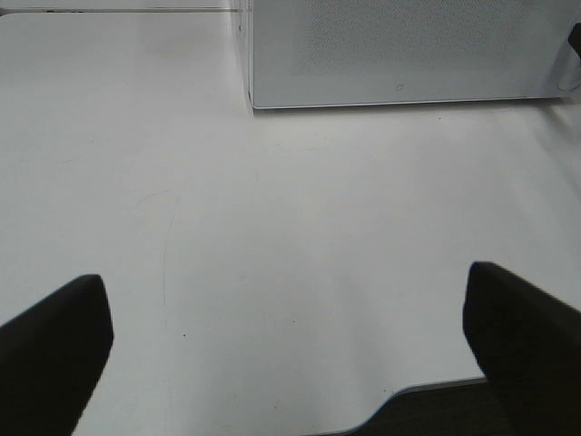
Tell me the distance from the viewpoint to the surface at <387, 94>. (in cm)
53.4 centimetres

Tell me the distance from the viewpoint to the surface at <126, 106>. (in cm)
53.6 centimetres

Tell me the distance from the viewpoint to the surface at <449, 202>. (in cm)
46.8 centimetres

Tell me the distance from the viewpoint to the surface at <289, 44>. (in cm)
46.2 centimetres

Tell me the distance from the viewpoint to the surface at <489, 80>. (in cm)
53.9 centimetres

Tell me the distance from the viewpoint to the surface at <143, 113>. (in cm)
53.1 centimetres

